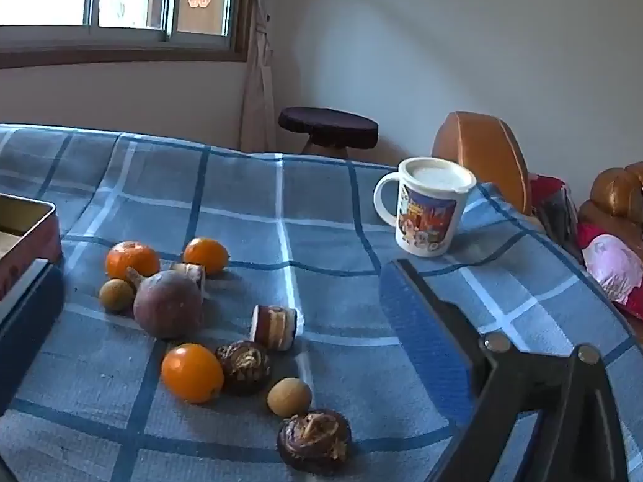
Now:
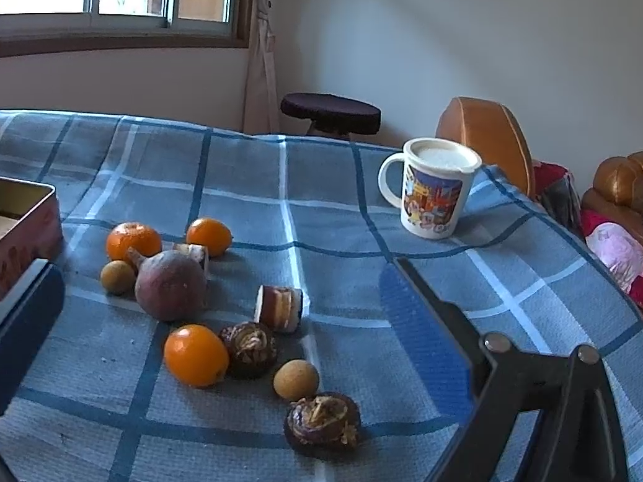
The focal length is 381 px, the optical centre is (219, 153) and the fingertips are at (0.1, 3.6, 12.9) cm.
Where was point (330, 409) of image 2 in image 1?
[321, 426]
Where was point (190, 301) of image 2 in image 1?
[187, 319]
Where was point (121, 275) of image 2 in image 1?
[120, 294]
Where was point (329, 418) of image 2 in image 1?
[320, 433]
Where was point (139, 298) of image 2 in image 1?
[137, 317]
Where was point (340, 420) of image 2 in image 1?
[330, 436]
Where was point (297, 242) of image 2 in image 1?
[292, 261]
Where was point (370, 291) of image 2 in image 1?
[363, 310]
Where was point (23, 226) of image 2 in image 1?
[24, 244]
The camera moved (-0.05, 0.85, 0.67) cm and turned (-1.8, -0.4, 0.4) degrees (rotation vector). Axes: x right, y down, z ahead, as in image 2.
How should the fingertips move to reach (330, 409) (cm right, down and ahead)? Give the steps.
Match in image 1: (321, 426)
Lens distortion: too large to triangulate
Depth by eye ≈ 16.1 cm
Right of the camera ≈ 5.9 cm
Down from the camera ≈ 13.5 cm
Offset = (right, down, depth) - fingertips = (5.9, 13.5, 16.1) - (0.1, 3.6, 12.9) = (5.8, 9.9, 3.2) cm
Is that point where the fingertips would close? no
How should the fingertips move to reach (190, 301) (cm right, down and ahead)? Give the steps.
Match in image 1: (187, 319)
Lens distortion: small
Corrected for the turn = (187, 319) rotated by (1.8, 0.4, -0.4) degrees = (191, 305)
Disparity in y = 305 - 301 = 4 px, too small to triangulate
Depth by eye ≈ 24.6 cm
Right of the camera ≈ -1.9 cm
Down from the camera ≈ 10.1 cm
Offset = (right, down, depth) - fingertips = (-1.9, 10.1, 24.6) - (0.1, 3.6, 12.9) = (-2.0, 6.5, 11.7) cm
Is that point where the fingertips would close? no
